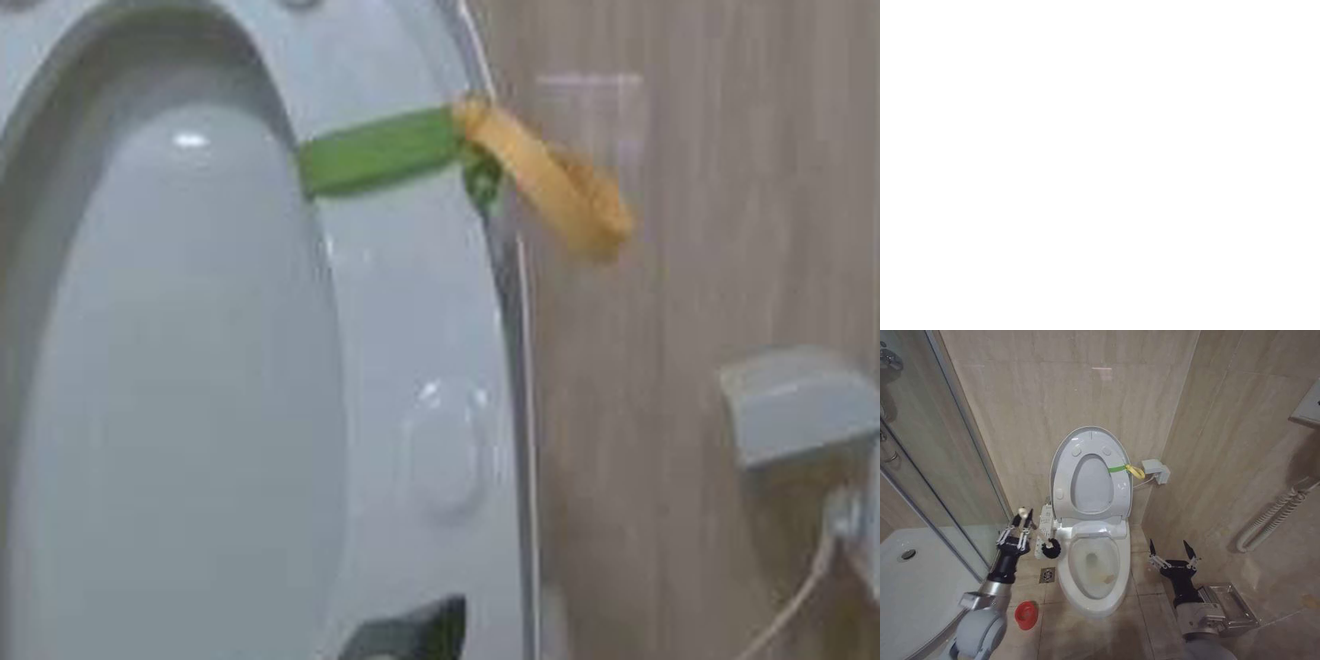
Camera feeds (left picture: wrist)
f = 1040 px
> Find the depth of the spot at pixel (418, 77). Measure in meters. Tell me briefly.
From where the picture was taken, the spot at pixel (418, 77) is about 0.531 meters away.
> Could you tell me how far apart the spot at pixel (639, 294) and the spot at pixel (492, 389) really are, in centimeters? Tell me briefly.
distance from the spot at pixel (639, 294) to the spot at pixel (492, 389) is roughly 35.6 centimeters
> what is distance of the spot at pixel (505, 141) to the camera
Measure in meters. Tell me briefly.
Seen from the camera, the spot at pixel (505, 141) lies at a depth of 0.502 meters.
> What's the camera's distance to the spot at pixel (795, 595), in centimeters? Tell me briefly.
The z-distance from the camera to the spot at pixel (795, 595) is 77.6 centimeters.
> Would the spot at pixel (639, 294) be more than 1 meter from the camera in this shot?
nope
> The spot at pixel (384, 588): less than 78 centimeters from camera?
yep
